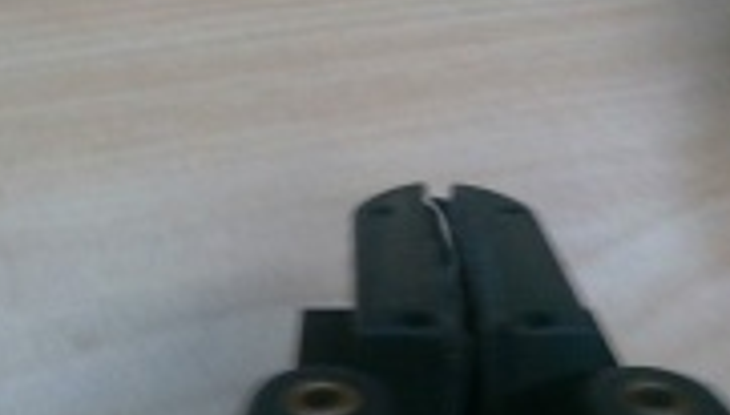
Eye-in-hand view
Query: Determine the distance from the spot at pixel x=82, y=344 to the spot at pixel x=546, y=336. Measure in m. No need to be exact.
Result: approximately 0.08 m
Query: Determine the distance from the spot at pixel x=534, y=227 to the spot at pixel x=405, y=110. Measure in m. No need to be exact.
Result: approximately 0.06 m
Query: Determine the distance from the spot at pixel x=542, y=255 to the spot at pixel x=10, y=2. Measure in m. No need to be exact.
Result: approximately 0.12 m
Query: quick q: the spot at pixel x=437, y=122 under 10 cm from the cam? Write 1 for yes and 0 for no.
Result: 0
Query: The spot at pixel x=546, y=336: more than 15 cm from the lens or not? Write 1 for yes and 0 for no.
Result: 0
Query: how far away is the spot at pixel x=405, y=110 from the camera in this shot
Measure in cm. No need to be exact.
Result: approximately 17 cm
